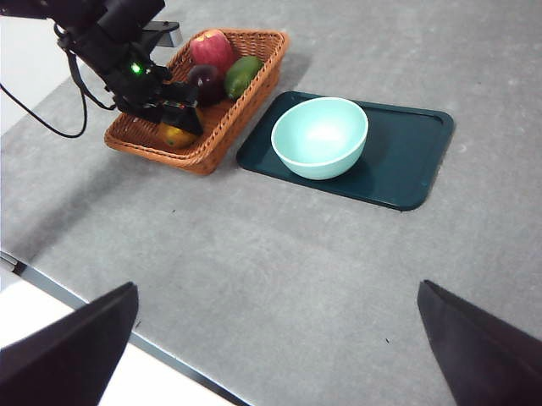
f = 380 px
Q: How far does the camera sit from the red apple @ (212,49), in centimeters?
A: Roughly 62.0 cm from the viewpoint.
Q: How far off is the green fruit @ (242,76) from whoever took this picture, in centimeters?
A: Roughly 58.0 cm from the viewpoint.
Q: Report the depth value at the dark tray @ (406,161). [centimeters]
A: Maybe 48.0 cm.
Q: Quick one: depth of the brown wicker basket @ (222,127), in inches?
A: It's roughly 20.3 in from the lens.
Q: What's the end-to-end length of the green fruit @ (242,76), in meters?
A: It's about 0.075 m long.
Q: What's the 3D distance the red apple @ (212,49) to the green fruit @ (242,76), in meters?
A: ~0.086 m
